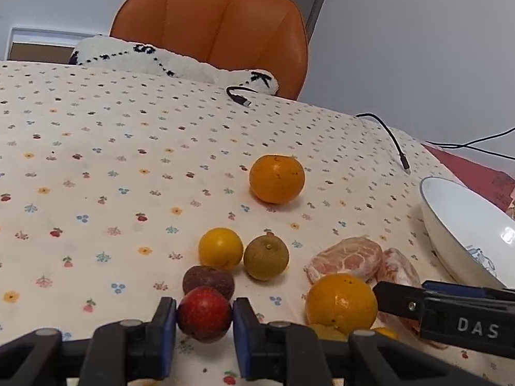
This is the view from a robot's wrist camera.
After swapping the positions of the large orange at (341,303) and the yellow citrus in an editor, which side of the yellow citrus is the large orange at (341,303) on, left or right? Left
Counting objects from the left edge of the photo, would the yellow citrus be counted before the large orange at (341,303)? Yes
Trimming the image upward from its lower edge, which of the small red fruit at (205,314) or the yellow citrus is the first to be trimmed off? The small red fruit
